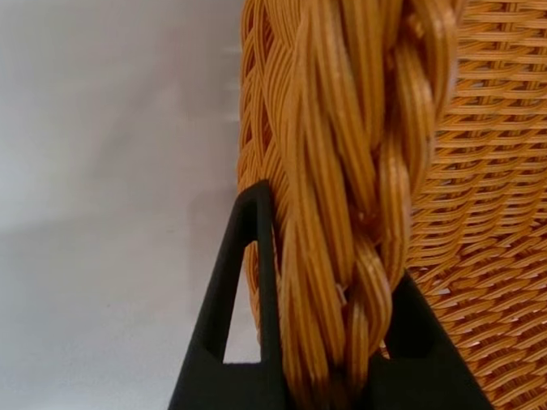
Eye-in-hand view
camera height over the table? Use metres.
0.141 metres
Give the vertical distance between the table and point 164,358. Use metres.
0.000 metres
